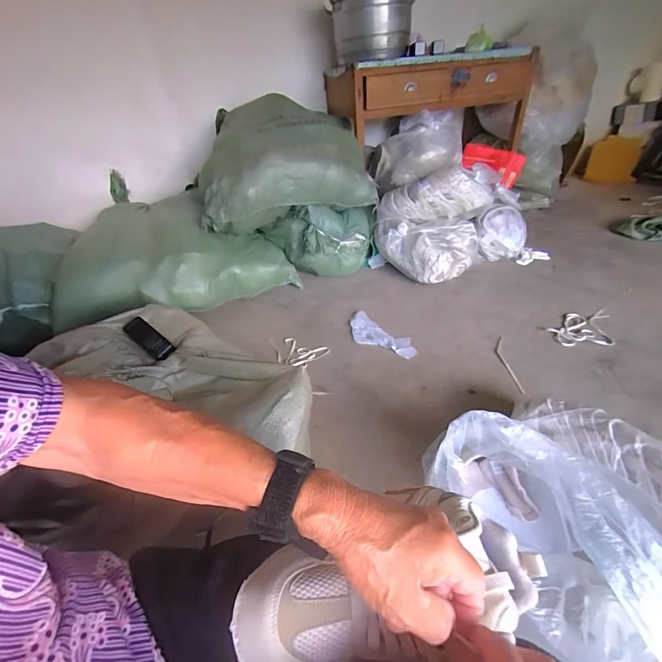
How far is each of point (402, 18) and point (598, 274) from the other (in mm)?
1445

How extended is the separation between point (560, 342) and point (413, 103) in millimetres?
1354

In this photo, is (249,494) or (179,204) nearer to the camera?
(249,494)

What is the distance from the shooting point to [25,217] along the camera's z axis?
1.795 meters

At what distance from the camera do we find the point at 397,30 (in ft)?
5.029

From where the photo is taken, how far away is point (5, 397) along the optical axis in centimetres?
18.2

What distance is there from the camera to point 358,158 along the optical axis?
4.944ft

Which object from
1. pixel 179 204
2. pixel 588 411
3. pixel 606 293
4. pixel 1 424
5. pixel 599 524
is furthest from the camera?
pixel 179 204

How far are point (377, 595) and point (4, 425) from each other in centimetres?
23.2

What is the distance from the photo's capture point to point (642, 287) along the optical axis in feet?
4.159

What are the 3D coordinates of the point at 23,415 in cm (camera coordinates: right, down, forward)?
(-17.5, 4.8, 18.9)

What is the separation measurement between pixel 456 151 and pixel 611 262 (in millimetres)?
863

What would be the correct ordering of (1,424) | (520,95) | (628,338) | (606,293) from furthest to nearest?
1. (520,95)
2. (606,293)
3. (628,338)
4. (1,424)

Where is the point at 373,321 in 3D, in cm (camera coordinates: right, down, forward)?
(16.3, -3.8, 128.3)

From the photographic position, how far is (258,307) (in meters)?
1.406

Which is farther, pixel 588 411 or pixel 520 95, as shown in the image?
pixel 520 95

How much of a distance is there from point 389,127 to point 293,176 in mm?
1477

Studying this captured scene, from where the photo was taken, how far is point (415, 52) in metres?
1.535

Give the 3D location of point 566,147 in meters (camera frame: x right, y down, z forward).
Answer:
(1.561, -1.213, 2.203)

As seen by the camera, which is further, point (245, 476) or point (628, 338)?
point (628, 338)

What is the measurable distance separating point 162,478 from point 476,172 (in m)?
1.640

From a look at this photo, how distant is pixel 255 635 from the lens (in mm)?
227

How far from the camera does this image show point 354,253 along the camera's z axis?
1.492 m
